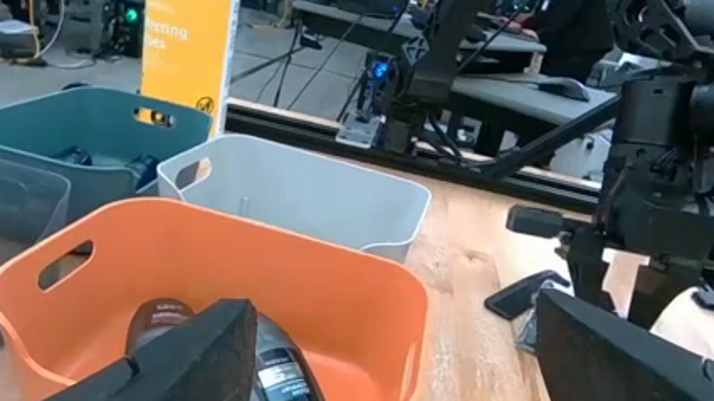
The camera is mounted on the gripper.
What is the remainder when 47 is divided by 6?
The remainder is 5.
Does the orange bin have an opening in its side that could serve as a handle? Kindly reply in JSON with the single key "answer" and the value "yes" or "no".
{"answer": "yes"}
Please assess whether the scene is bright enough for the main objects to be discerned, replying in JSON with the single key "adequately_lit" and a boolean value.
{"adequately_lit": true}
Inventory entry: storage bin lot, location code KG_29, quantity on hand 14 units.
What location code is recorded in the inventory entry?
KG_29
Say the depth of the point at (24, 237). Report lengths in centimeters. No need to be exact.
That's 40 centimeters.
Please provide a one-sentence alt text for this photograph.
Several plastic bins stand on a wooden table beside robotic equipment.
